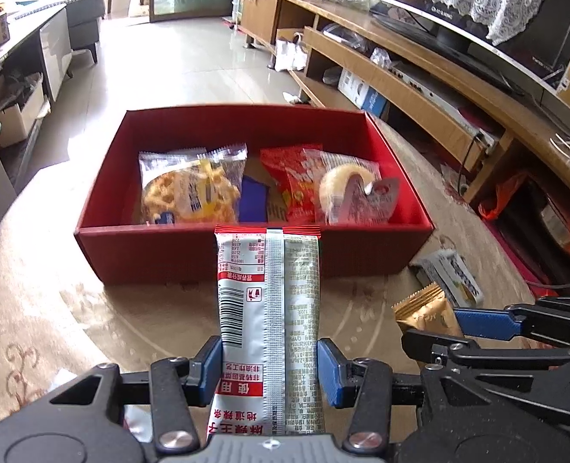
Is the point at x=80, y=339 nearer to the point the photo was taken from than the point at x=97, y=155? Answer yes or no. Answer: Yes.
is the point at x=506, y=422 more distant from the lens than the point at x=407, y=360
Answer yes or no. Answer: No.
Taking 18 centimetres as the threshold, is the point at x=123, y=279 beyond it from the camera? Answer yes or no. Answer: Yes.
